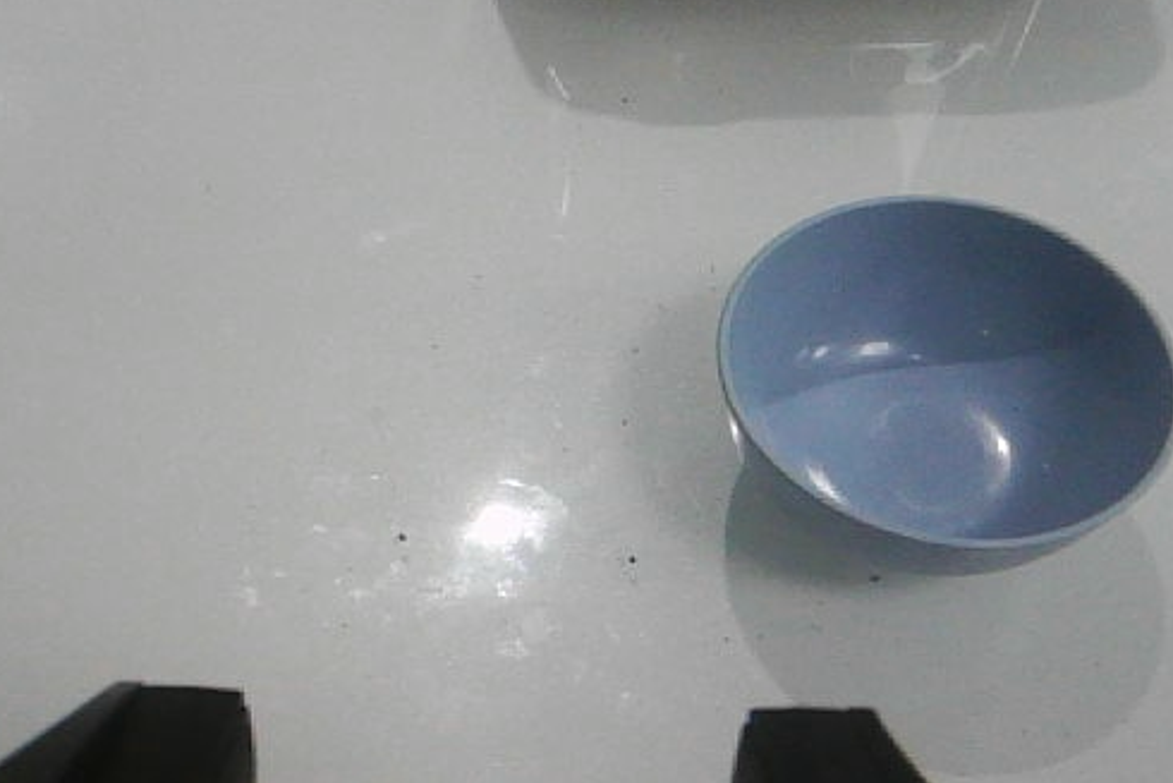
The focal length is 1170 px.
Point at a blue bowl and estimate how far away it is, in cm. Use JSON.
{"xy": [949, 377], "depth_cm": 40.9}
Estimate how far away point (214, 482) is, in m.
0.410
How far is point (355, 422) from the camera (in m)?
0.421
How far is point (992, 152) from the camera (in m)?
0.473
